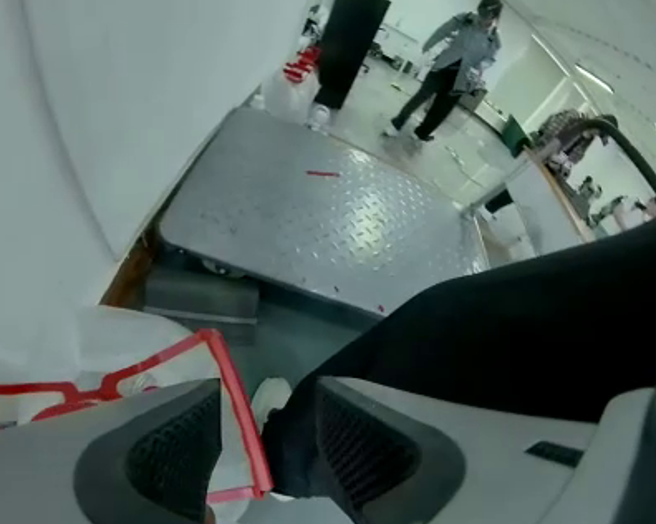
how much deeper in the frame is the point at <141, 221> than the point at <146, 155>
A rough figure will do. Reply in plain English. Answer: It's 0.07 m deeper.
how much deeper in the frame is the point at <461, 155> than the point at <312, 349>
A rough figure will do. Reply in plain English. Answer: It's 2.40 m deeper.
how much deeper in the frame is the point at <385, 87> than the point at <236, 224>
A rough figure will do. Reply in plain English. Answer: It's 2.83 m deeper.
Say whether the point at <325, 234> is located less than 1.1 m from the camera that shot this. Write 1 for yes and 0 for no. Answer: 1
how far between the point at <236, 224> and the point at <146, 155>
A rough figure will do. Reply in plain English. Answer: Just about 0.25 m.
